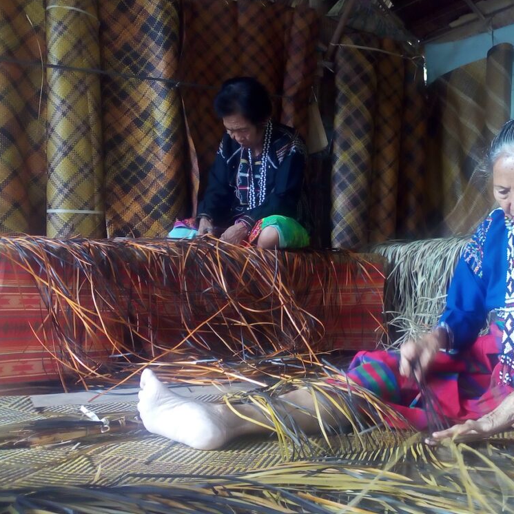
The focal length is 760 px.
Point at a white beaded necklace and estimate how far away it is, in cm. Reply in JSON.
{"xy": [262, 169], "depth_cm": 301.4}
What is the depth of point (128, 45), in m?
3.09
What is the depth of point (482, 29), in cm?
345.1
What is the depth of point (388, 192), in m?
3.52
